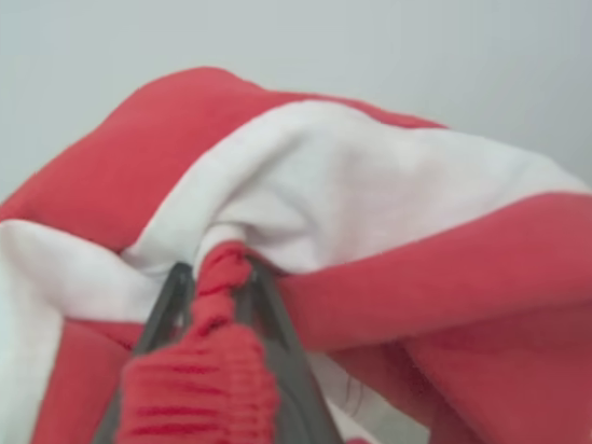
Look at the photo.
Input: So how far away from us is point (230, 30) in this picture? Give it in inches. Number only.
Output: 15.0
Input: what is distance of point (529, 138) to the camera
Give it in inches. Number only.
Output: 16.9
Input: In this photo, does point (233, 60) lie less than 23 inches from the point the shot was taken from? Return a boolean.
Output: true
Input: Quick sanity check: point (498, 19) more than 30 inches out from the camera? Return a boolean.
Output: false
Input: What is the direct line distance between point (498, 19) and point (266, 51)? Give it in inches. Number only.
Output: 6.3
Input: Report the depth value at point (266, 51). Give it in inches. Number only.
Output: 15.3
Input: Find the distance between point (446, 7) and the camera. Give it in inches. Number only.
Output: 15.0
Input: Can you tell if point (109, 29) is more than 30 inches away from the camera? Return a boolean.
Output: false
